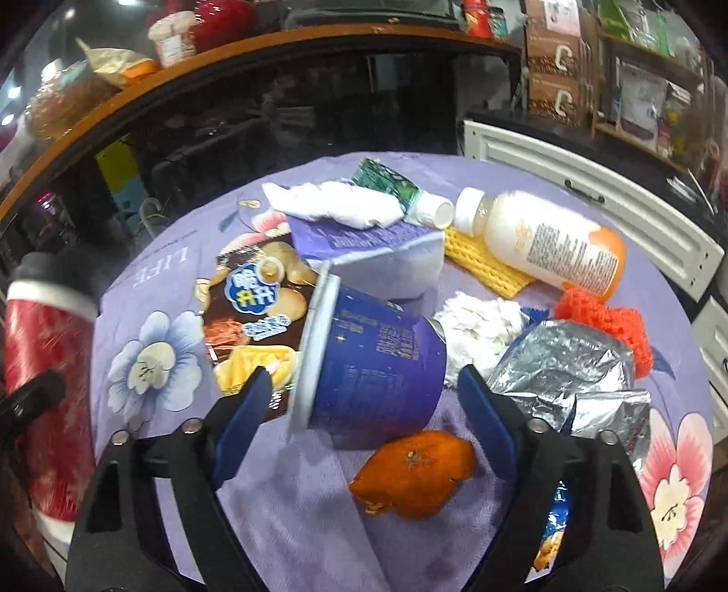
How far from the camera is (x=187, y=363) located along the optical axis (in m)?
0.195

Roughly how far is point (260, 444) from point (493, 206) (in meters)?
0.226

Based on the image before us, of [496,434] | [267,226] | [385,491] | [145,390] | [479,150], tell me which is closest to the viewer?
[496,434]

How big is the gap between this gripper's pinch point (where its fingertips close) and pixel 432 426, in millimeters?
55

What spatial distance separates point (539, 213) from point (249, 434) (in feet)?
0.687

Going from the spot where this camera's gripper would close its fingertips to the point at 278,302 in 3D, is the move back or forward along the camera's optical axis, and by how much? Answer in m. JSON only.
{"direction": "forward", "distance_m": 0.065}

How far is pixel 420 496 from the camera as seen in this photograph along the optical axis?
4.06 inches

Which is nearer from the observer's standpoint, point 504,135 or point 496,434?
point 496,434

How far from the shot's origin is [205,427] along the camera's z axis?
6.8 centimetres

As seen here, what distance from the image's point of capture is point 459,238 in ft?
0.726

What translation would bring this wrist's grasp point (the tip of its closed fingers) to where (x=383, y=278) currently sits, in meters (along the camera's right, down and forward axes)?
(0.010, -0.046, 0.039)

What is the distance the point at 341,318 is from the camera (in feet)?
0.334

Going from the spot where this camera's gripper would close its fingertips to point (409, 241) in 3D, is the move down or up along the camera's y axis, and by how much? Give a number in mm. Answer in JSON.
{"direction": "up", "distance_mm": 68}

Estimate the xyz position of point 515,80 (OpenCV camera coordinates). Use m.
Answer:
(0.535, -0.761, 0.669)

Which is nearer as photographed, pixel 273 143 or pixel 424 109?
pixel 424 109

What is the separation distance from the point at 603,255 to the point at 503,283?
8.4 centimetres

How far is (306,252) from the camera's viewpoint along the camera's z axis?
15.1 cm

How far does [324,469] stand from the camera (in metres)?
0.132

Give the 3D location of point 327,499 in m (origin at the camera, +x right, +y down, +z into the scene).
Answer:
(-0.020, 0.109, 0.119)

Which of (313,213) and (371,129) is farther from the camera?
(371,129)

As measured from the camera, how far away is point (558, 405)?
94mm

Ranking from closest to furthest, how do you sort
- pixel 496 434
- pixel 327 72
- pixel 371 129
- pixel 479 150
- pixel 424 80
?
pixel 496 434 < pixel 479 150 < pixel 424 80 < pixel 371 129 < pixel 327 72

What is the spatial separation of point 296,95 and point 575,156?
1.739m

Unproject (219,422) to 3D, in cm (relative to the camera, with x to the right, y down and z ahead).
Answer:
(-4.4, 3.9, 7.1)

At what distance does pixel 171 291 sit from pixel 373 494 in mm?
293

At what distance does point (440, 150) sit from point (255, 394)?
4.564 feet

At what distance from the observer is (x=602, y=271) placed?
137 mm
